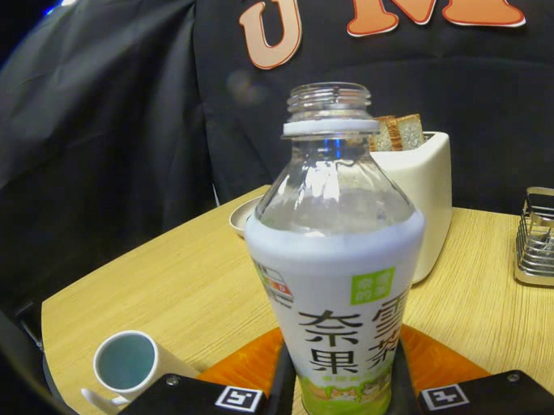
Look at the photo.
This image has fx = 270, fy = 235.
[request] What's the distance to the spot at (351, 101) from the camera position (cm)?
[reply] About 7.4cm
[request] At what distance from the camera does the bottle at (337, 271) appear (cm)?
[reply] About 6.4cm
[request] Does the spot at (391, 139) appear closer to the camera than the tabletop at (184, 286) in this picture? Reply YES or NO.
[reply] YES
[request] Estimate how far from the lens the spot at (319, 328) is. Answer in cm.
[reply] About 7.6cm
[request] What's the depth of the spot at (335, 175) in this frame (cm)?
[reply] About 7.4cm
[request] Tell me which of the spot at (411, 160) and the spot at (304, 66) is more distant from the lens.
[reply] The spot at (304, 66)
